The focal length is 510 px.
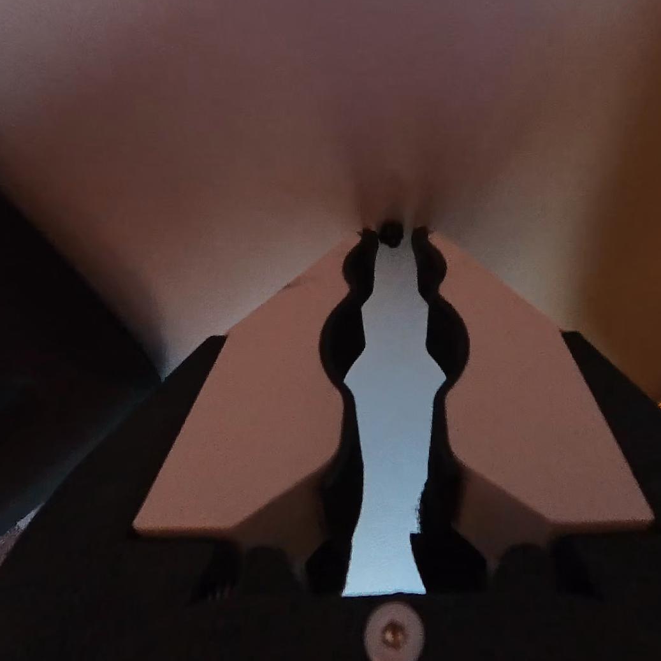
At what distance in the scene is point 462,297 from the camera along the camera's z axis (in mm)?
102

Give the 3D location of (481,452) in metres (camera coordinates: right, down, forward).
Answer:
(0.022, 0.017, 0.073)

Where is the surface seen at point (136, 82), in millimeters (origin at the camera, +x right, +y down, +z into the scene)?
(-53, -72, 149)

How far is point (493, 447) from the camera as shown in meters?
0.073

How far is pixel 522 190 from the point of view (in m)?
0.143

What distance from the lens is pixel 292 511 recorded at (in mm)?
71

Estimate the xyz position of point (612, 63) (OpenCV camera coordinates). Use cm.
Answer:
(8.1, -7.6, 12.8)

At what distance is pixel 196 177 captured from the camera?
15.6 centimetres

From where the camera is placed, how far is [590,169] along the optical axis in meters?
0.138

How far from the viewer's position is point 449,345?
0.099 m

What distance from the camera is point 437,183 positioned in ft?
0.479

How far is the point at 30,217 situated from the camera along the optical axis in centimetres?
16.7
